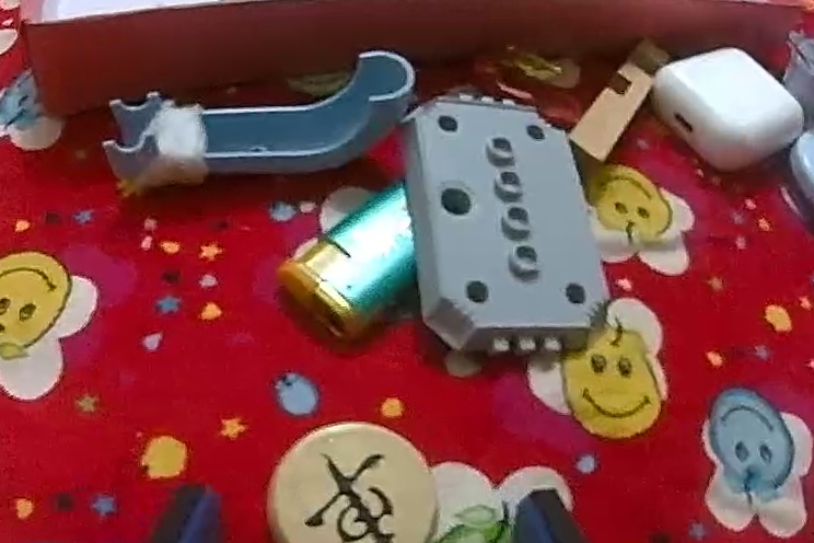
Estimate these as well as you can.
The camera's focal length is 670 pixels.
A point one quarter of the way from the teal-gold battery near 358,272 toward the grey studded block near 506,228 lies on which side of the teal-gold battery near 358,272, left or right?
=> right
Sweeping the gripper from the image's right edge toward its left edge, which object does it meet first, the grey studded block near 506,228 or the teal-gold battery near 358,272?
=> the grey studded block
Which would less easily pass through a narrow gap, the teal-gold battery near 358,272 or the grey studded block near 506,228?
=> the grey studded block
